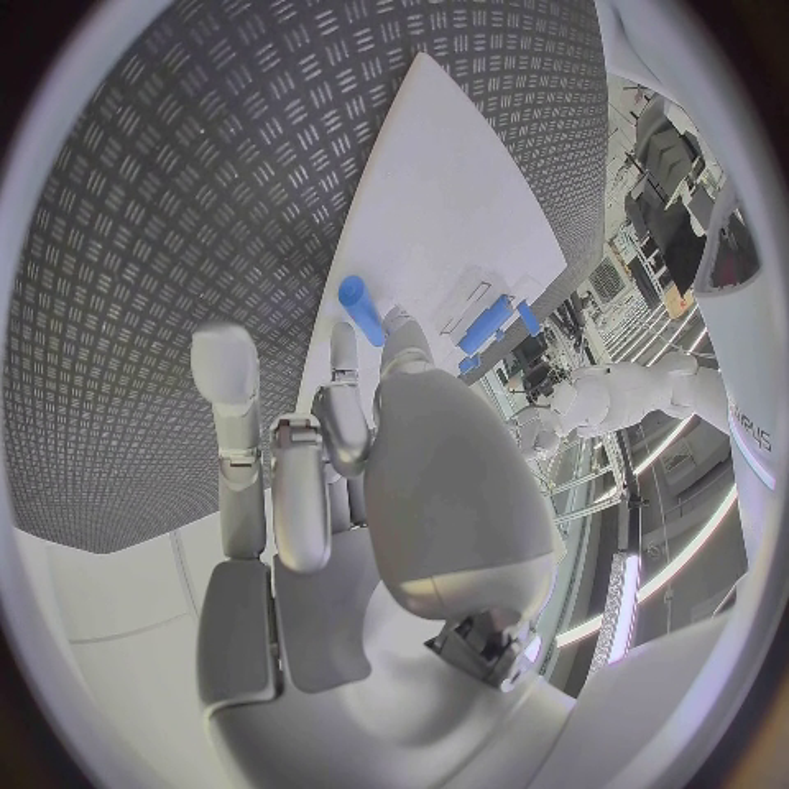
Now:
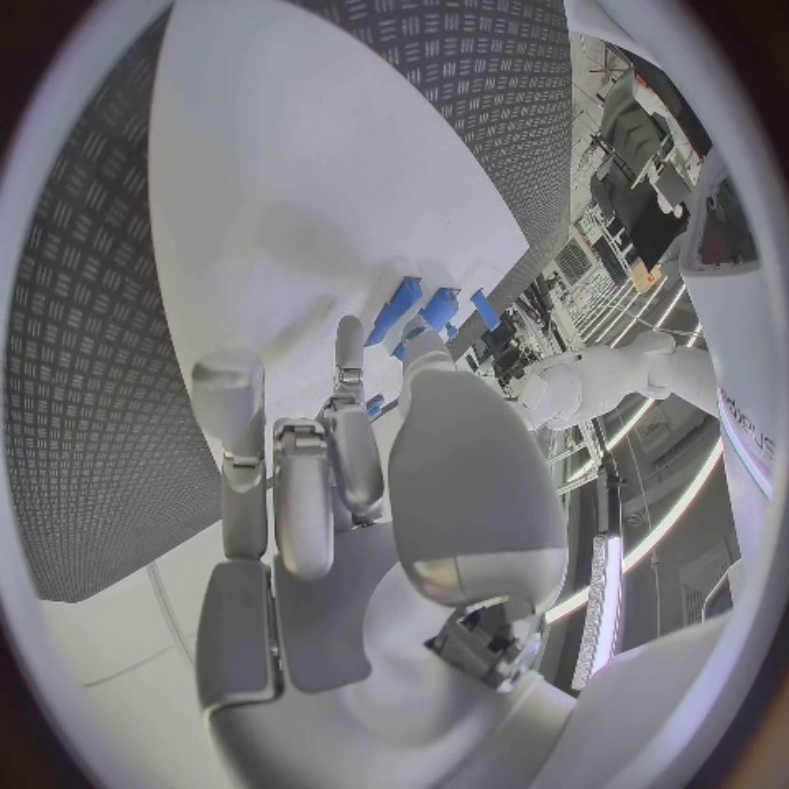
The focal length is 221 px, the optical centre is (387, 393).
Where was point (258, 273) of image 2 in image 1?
[395, 258]
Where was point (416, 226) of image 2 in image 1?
[491, 243]
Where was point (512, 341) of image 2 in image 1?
[543, 356]
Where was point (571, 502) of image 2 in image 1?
[591, 526]
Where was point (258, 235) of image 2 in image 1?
[405, 232]
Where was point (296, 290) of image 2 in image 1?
[411, 277]
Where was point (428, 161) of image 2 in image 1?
[507, 200]
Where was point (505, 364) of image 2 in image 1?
[534, 380]
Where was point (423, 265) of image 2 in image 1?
[488, 274]
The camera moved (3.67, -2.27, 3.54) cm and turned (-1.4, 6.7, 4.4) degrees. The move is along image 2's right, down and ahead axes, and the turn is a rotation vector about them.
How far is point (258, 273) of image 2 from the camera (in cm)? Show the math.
In image 1: (395, 258)
Lens distortion: too large to triangulate
Estimated depth ≈ 7.2 cm
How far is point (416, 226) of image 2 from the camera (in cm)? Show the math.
In image 1: (491, 243)
Lens distortion: too large to triangulate
Estimated depth ≈ 10.8 cm
